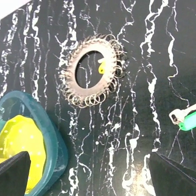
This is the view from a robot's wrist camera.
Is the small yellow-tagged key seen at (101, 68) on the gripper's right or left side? right
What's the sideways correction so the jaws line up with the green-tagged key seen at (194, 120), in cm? right 16.6
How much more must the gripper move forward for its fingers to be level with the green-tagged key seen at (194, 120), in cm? 13.7
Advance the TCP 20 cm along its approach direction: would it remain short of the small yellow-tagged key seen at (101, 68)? yep
